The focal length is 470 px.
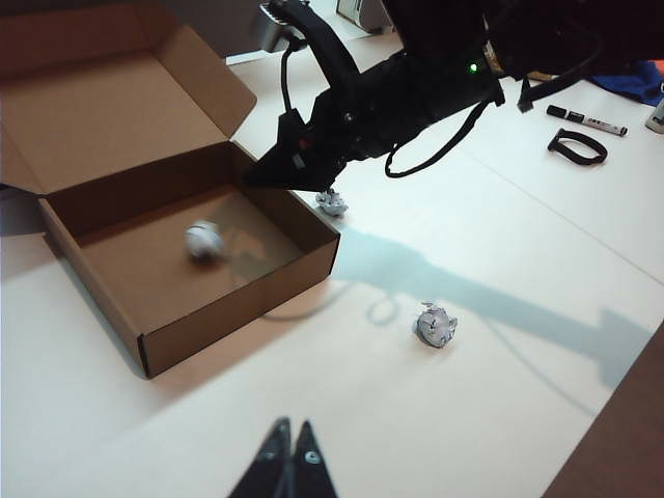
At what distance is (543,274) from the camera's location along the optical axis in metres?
0.572

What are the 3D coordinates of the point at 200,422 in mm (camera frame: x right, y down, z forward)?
(-112, 138, 379)

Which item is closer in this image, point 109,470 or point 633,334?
point 109,470

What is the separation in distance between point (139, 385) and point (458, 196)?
45.9 cm

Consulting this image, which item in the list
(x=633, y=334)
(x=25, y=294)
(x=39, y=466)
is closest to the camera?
(x=39, y=466)

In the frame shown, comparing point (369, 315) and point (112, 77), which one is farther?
point (112, 77)

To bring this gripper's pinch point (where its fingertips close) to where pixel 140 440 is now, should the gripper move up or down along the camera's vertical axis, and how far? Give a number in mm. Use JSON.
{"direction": "down", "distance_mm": 107}

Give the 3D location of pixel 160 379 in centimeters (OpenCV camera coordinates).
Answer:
(-15.2, 10.8, 39.8)

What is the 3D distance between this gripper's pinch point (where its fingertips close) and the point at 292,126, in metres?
0.266

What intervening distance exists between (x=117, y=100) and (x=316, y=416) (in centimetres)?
41.6

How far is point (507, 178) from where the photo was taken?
704 mm

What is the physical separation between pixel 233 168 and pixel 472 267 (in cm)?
30.9

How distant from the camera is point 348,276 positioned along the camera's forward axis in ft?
1.688

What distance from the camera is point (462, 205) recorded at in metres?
0.639

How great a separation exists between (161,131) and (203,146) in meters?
0.051

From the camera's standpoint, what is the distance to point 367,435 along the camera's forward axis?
0.395 m

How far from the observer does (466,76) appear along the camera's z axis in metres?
0.306

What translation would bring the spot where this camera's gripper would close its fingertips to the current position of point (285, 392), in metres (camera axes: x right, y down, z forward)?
(-0.038, 0.085, 0.314)

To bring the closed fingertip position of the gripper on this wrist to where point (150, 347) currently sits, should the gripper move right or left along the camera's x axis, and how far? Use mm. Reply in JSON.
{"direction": "left", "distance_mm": 138}

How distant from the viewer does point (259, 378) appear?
41.4cm

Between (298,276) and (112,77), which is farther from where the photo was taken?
(112,77)

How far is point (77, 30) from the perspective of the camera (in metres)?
0.560

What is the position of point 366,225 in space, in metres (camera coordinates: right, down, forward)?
(0.032, -0.030, 0.578)

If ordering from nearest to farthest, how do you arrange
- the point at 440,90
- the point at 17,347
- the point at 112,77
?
the point at 440,90, the point at 17,347, the point at 112,77

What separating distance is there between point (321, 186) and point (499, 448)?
27.2cm

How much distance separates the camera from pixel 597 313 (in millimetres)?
541

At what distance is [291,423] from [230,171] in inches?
12.41
